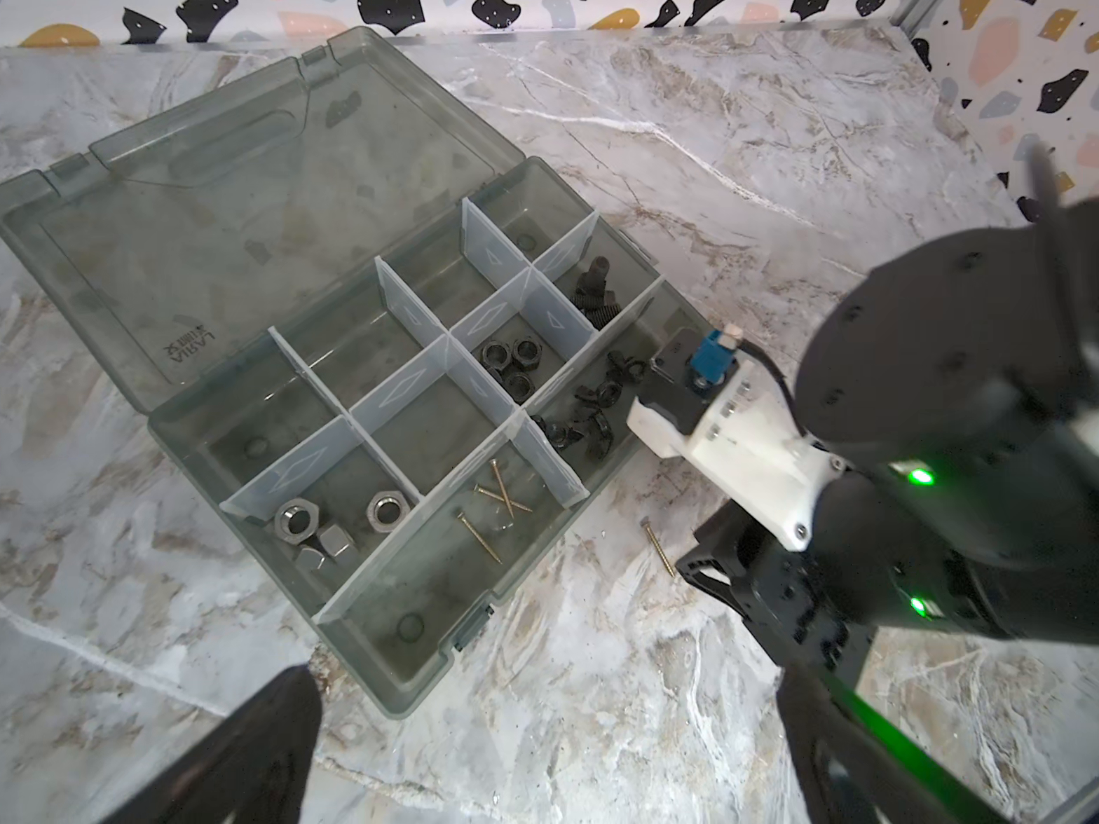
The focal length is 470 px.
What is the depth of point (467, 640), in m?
0.249
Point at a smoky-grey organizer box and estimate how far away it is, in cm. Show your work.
Location: (283, 253)
Endpoints: (195, 99), (560, 535)
Size in pixels = √((560 - 195)² + (535 - 99)²) = 569 px
Physical size ≈ 41.3 cm
Distance = focal length · physical size / size in pixels = 470 · 41.3 / 569 = 34.1 cm
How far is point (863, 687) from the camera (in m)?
0.326
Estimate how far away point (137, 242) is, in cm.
31.9
